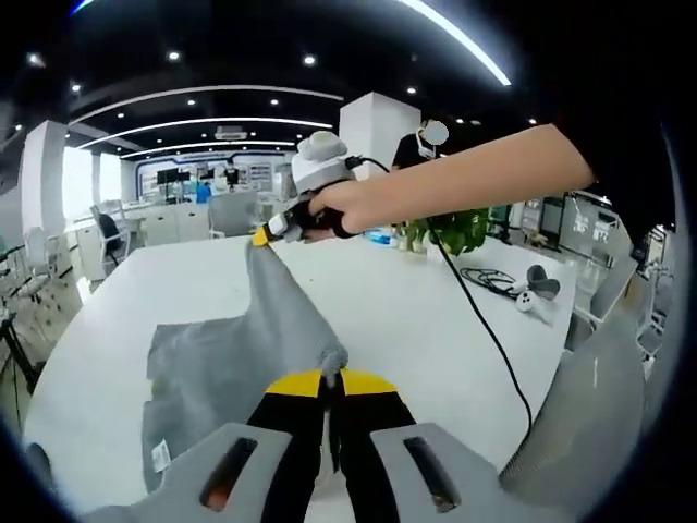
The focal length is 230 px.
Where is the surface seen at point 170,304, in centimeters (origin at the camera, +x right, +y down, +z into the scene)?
(-39.6, 9.1, 42.3)

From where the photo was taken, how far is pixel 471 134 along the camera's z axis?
3.777 m

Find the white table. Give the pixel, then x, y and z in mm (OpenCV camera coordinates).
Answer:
[413, 304], at (172, 94, 527)

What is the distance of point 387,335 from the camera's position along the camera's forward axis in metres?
0.409

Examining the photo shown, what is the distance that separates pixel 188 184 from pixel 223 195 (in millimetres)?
3709

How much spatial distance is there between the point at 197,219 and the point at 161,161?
205.30 inches

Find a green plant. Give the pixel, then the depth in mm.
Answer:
(459, 229), 719 mm

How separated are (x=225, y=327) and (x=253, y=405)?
0.188 meters

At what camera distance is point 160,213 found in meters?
2.031

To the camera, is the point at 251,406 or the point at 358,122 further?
the point at 358,122

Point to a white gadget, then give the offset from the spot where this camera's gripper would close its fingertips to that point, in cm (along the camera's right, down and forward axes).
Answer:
(535, 296), offset (54.7, 3.9, 34.8)

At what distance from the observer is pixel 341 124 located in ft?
12.619

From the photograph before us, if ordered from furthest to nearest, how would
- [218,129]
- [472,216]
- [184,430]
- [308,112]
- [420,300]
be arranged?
[218,129] > [308,112] > [472,216] > [420,300] > [184,430]

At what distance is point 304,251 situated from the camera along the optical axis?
0.871 metres

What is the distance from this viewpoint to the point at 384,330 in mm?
422

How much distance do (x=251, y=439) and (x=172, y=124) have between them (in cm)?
632.1

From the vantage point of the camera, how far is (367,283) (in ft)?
2.037

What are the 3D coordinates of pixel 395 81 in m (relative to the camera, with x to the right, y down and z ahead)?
(0.858, -2.880, 2.690)

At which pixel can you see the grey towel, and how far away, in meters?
(218,372), 0.279 meters

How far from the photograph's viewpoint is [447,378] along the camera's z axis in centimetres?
30.0

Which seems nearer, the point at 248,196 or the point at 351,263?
the point at 351,263

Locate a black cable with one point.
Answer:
(492, 336)
